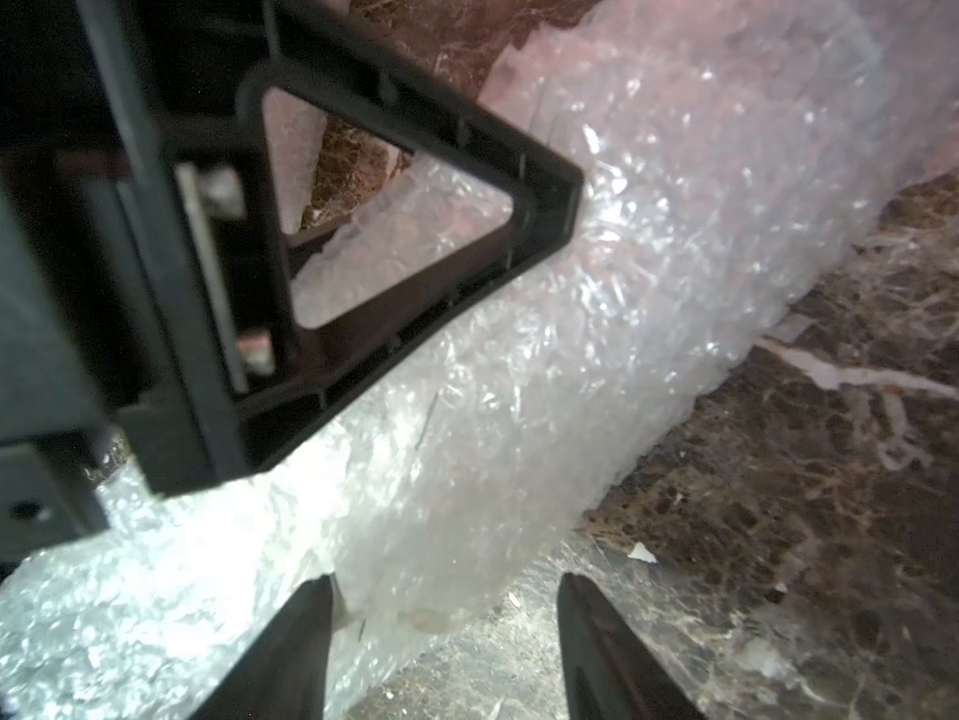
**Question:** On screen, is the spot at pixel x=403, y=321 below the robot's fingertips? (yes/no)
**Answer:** No.

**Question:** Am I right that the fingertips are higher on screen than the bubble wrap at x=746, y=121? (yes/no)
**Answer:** No.

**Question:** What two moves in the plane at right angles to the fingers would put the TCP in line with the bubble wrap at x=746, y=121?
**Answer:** Right 60 millimeters, up 93 millimeters.

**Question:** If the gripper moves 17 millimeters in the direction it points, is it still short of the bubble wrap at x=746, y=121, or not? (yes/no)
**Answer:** Yes.

